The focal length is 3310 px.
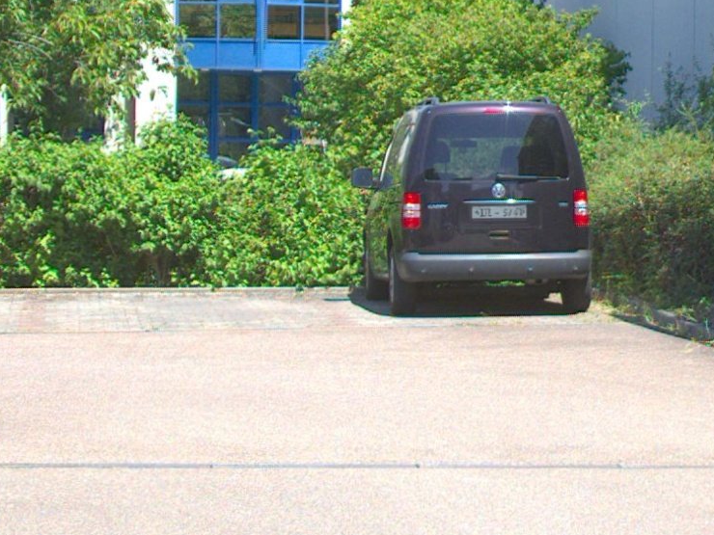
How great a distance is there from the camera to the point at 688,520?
14.0 metres

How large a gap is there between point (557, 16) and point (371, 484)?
102ft

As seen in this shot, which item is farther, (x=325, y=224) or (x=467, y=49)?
(x=467, y=49)

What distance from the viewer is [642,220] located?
101 feet

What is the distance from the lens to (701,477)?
51.9ft

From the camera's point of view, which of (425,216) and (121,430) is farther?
(425,216)

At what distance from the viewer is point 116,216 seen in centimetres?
3199

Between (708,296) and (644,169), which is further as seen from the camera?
(644,169)

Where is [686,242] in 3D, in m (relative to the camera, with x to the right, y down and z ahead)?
(2.82, -0.21, 28.21)

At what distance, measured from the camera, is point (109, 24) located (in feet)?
112

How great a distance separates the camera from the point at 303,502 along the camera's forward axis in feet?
47.7

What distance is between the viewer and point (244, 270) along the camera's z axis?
32309 millimetres

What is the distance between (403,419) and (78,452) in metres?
2.90

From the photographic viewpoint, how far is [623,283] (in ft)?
103

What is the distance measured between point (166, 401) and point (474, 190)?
779cm

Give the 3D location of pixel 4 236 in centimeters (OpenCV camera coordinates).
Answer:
(-342, -30, 3230)

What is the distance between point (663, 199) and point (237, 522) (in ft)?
51.5

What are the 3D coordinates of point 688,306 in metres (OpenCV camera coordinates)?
(2.76, 0.32, 27.52)

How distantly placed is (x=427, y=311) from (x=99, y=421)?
386 inches

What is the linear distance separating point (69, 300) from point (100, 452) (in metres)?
14.0

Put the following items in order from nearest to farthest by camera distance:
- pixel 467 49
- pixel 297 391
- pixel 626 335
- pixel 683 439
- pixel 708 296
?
pixel 683 439 → pixel 297 391 → pixel 626 335 → pixel 708 296 → pixel 467 49

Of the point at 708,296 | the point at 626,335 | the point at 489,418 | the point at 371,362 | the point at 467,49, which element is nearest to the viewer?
the point at 489,418

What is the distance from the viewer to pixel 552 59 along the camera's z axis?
39.7 meters
